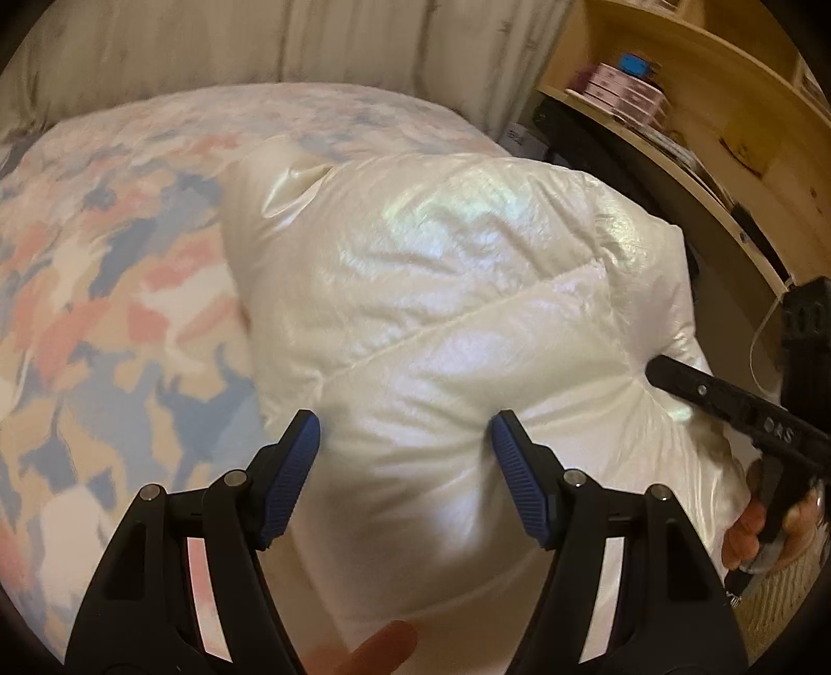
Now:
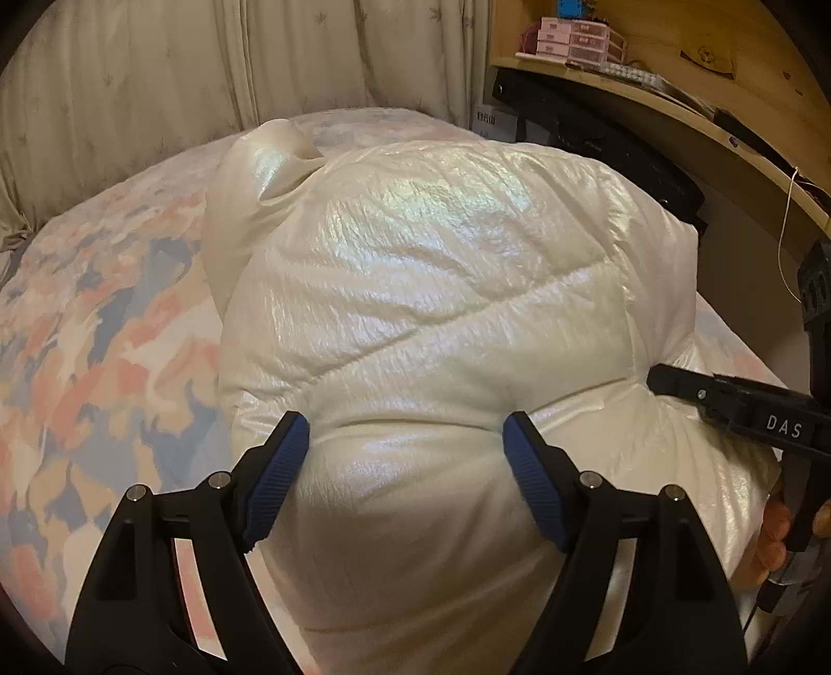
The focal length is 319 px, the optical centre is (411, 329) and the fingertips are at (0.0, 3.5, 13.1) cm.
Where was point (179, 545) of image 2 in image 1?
[191, 543]
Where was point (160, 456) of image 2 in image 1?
[182, 424]
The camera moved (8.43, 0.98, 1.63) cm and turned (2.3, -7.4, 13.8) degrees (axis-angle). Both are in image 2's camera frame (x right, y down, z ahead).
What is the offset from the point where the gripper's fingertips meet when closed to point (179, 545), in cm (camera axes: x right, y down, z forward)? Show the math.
In image 1: (191, 543)
Lens distortion: too large to triangulate
Depth by eye ≈ 14.9 cm
Right of the camera ≈ -17.5 cm
Down from the camera ≈ 16.3 cm
Offset = (right, down, depth) − fingertips = (-17.5, 16.3, 14.9) − (0.0, 3.5, 13.1) = (-17.5, 12.8, 1.8) cm
Would closing now pinch that exact spot? no
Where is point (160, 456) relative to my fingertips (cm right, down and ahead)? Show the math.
In image 1: (182, 424)
Lens distortion: too large to triangulate
Depth by eye ≈ 19.4 cm
Right of the camera ≈ -21.5 cm
Down from the camera ≈ 10.9 cm
Offset = (right, down, depth) − fingertips = (-21.5, 10.9, 19.4) − (0.0, 3.5, 13.1) = (-21.5, 7.4, 6.3) cm
Would closing now pinch that exact spot? no
